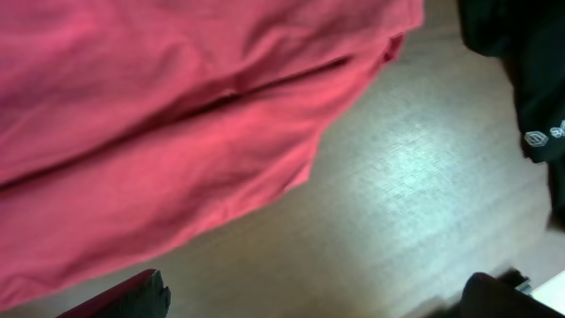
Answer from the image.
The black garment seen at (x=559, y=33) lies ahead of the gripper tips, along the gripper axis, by 8.9 inches.
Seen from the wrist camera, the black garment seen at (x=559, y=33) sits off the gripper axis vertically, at 2.5 inches up.
